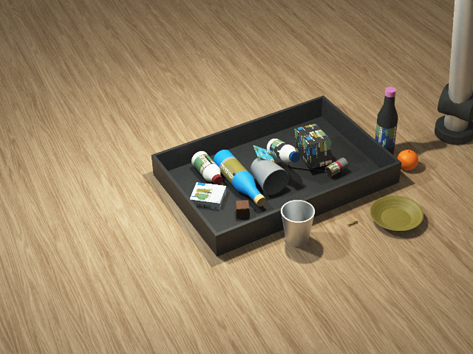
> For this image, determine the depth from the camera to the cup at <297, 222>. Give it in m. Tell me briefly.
That's 2.15 m.
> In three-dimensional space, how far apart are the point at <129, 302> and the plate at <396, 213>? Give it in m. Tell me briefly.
Around 0.77 m, point to point.
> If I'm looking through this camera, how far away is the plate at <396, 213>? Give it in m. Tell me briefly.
The plate at <396, 213> sits about 2.31 m away.
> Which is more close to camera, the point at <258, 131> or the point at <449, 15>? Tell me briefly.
The point at <258, 131>, by the look of it.
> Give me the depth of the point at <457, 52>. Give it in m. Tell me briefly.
Its depth is about 2.34 m.
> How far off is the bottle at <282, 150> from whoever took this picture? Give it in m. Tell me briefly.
Roughly 2.36 m from the viewpoint.
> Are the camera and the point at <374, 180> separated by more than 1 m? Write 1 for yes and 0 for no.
1
